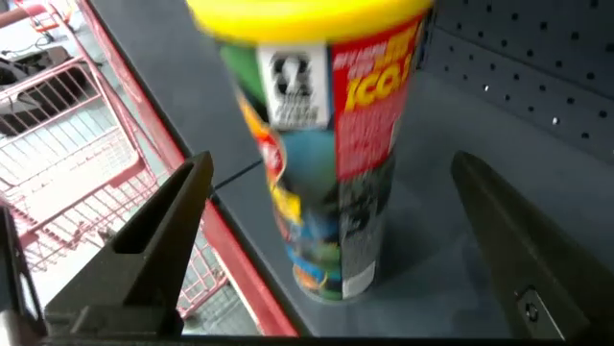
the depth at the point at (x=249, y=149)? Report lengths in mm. 313 mm.
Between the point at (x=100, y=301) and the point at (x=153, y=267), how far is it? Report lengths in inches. 0.6 in.
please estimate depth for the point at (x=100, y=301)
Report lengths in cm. 6.6 cm.
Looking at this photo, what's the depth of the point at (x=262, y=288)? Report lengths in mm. 229 mm.
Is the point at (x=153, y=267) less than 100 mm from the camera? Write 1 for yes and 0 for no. 1
